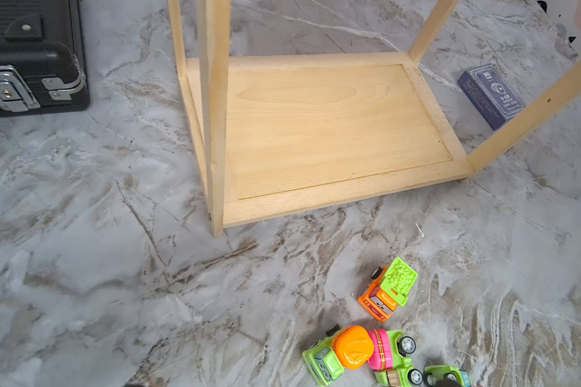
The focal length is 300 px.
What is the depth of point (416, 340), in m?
0.275
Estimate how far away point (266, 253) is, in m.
0.274
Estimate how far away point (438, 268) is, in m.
0.309
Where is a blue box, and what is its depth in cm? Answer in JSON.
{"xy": [488, 91], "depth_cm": 40.9}
